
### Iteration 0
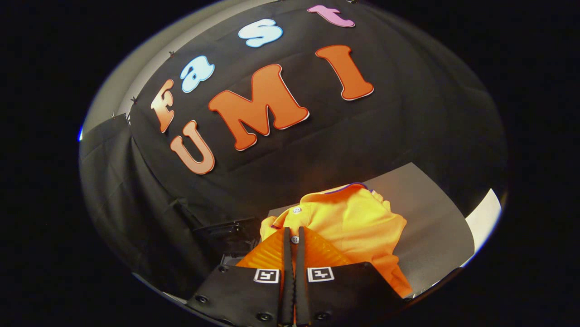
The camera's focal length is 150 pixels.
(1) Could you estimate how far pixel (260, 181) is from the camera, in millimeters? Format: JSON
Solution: {"estimate_mm": 738}

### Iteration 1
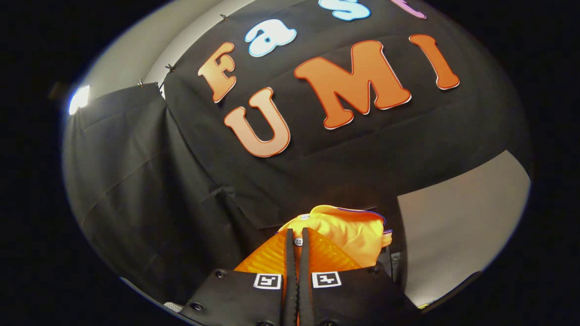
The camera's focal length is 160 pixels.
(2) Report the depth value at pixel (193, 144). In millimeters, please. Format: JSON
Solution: {"estimate_mm": 856}
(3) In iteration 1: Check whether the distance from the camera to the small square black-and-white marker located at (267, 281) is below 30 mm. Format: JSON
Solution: {"estimate": false}
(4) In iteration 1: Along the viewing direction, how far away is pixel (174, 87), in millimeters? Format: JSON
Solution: {"estimate_mm": 781}

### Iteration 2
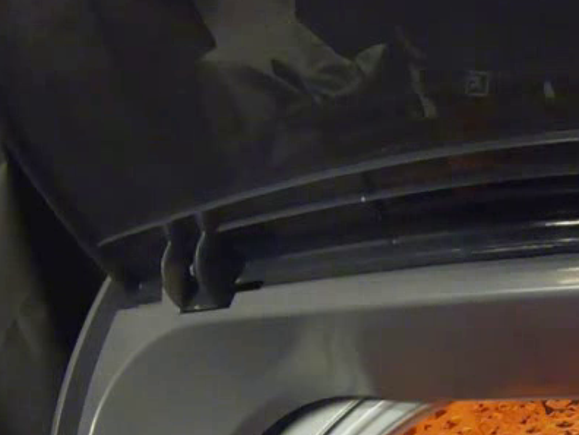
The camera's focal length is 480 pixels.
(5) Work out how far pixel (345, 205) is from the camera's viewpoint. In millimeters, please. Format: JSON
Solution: {"estimate_mm": 149}
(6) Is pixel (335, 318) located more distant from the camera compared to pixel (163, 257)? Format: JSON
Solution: {"estimate": false}
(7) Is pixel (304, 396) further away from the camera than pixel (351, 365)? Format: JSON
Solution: {"estimate": true}
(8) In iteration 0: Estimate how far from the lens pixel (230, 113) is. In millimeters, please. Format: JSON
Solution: {"estimate_mm": 553}
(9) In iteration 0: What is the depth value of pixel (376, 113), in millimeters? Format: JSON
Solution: {"estimate_mm": 508}
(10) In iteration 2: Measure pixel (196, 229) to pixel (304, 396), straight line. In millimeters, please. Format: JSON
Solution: {"estimate_mm": 84}
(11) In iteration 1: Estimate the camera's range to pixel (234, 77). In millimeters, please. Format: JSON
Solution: {"estimate_mm": 637}
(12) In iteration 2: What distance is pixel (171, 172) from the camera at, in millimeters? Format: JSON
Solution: {"estimate_mm": 171}
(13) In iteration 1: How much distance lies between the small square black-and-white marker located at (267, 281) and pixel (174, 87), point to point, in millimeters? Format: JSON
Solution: {"estimate_mm": 1250}
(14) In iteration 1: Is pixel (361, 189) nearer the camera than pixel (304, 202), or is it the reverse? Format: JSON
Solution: {"estimate": "pixel (361, 189)"}
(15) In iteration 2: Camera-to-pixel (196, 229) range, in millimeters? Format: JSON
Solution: {"estimate_mm": 182}
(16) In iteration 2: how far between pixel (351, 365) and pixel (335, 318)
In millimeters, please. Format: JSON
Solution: {"estimate_mm": 26}
